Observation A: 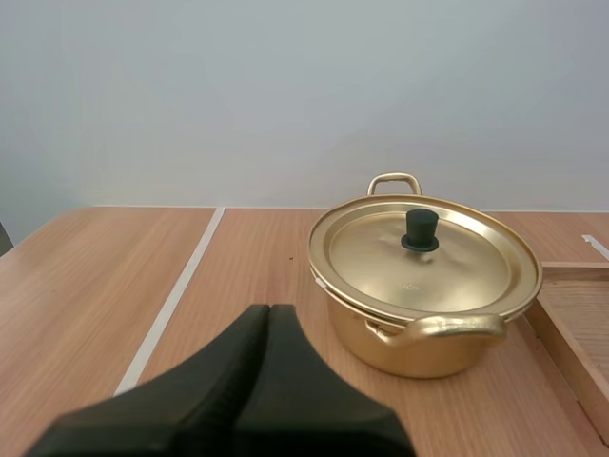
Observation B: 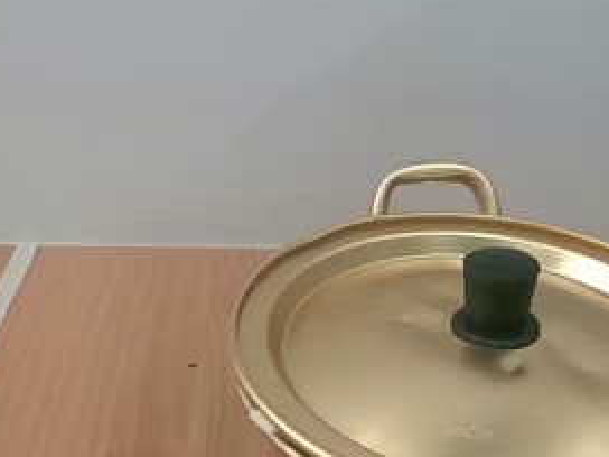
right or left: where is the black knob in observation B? right
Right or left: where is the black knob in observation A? right
